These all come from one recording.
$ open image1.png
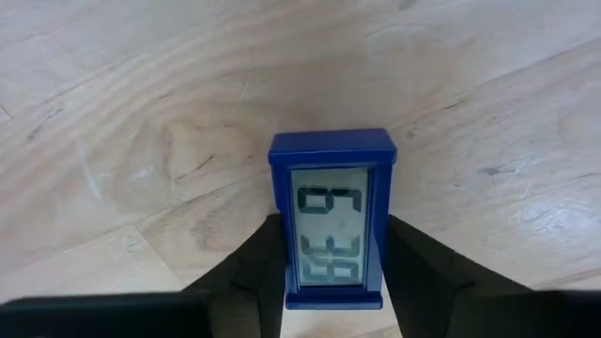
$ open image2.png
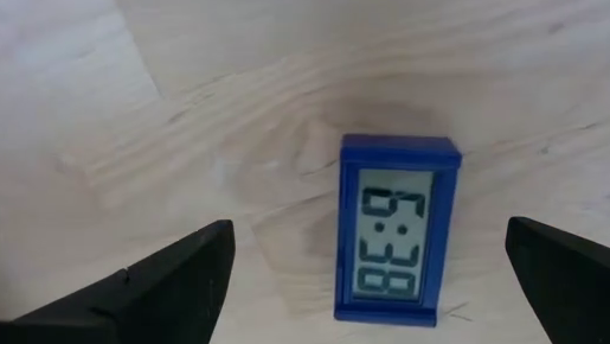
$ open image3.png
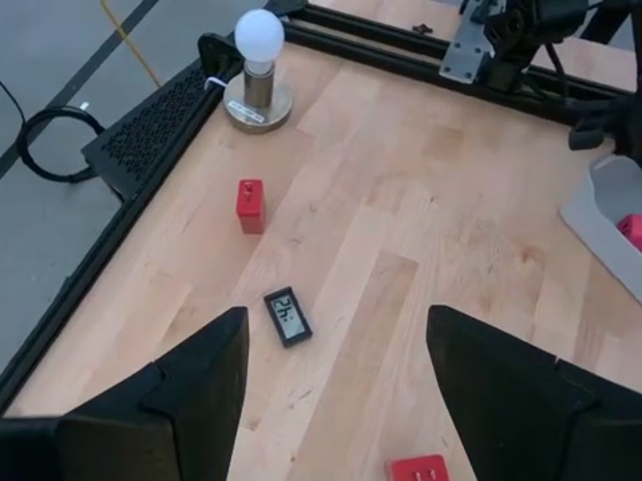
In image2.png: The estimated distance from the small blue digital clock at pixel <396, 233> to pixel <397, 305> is 3.0 cm.
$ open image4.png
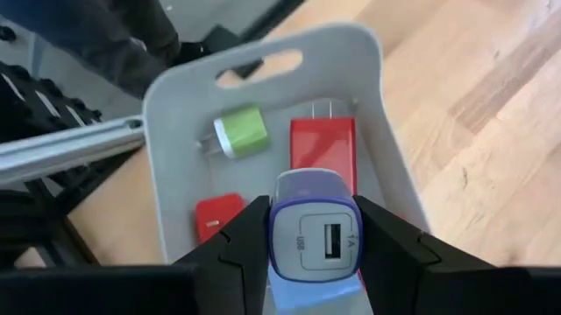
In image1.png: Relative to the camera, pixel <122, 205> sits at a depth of 10.0 cm.
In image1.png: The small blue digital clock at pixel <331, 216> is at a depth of 9.4 cm.
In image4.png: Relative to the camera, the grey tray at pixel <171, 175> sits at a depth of 16.7 cm.
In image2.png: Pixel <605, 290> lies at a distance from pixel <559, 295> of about 1.4 cm.
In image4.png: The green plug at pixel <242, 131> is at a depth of 20.8 cm.
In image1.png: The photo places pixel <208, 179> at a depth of 9.6 cm.
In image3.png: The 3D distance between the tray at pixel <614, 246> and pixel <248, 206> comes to 41.6 cm.
